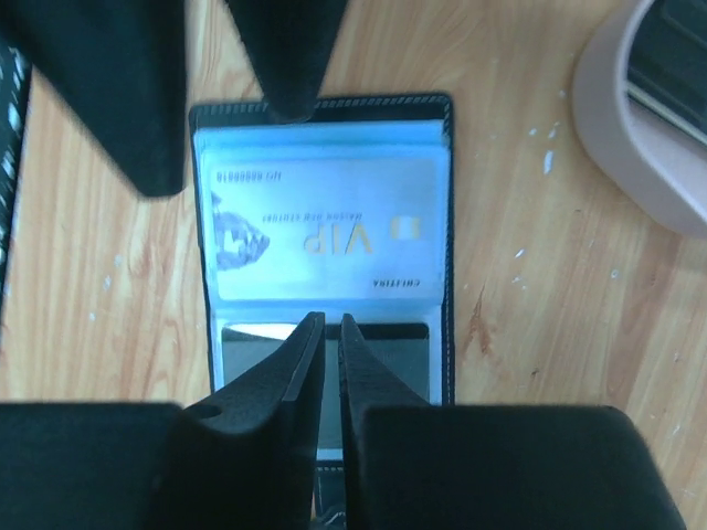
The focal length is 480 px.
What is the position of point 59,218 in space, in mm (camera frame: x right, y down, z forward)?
(-124, -20, 198)

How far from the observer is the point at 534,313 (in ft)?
0.65

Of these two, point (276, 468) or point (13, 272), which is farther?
point (13, 272)

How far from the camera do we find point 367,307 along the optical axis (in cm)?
19.2

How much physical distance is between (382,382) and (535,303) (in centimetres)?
12.9

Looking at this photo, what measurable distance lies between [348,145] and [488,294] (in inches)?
3.30

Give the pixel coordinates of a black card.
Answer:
(393, 360)

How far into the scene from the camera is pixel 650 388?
0.664ft

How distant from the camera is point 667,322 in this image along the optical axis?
19.8cm

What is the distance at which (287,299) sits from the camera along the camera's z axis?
0.19 meters

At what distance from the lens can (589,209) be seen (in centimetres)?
19.2

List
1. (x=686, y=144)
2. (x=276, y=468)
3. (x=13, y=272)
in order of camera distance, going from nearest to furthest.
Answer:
(x=276, y=468), (x=686, y=144), (x=13, y=272)

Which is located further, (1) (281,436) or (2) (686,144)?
(2) (686,144)

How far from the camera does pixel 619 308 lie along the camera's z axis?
0.649 feet

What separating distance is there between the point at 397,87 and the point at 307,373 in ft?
0.42

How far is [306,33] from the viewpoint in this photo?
10.4cm

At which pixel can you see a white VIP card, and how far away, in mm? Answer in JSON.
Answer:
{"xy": [319, 226], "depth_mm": 187}

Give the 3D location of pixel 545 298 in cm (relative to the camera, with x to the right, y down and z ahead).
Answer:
(8.0, 1.4, 19.8)

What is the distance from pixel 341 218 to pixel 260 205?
0.03 metres
